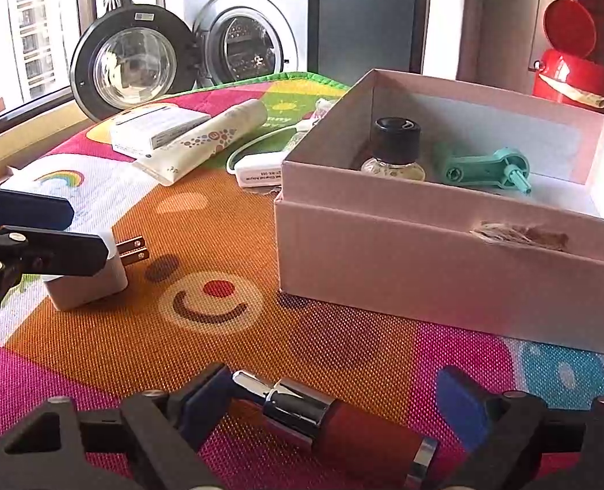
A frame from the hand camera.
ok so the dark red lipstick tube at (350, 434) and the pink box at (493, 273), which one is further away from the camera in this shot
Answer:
The pink box
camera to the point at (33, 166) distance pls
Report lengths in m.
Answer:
0.359 m
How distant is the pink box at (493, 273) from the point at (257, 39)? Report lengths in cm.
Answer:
164.8 cm
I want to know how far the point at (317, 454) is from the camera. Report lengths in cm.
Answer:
13.2 cm
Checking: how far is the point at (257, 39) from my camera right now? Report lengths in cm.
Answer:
156.3 cm
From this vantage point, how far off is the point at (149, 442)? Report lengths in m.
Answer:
0.072 m
